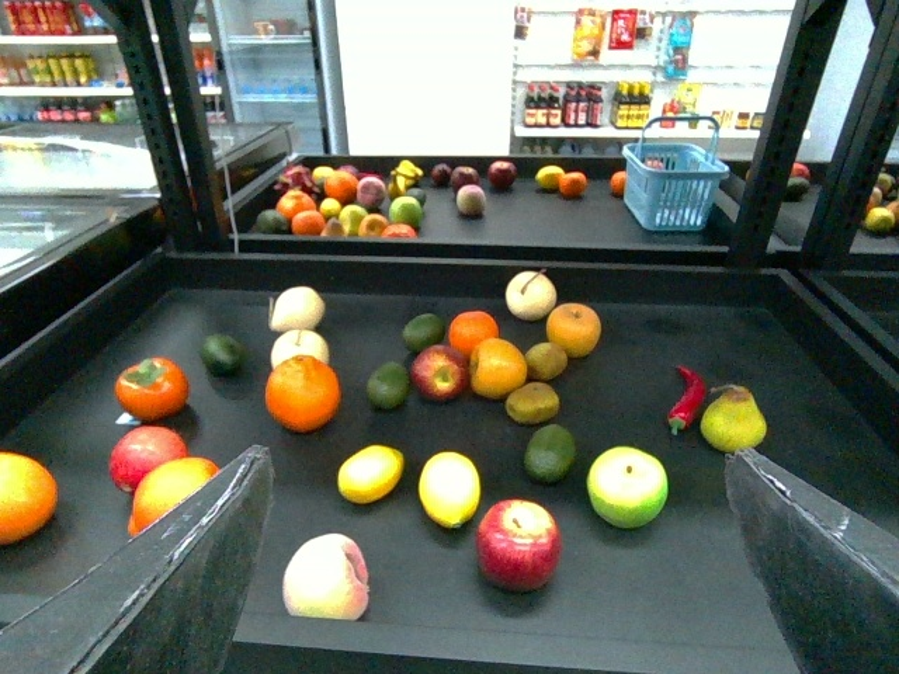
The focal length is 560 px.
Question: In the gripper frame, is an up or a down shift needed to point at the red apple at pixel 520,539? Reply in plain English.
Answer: It's down.

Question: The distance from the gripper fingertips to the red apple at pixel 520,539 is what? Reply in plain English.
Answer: Looks like 44.7 cm.

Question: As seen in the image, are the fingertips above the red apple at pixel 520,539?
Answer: Yes.

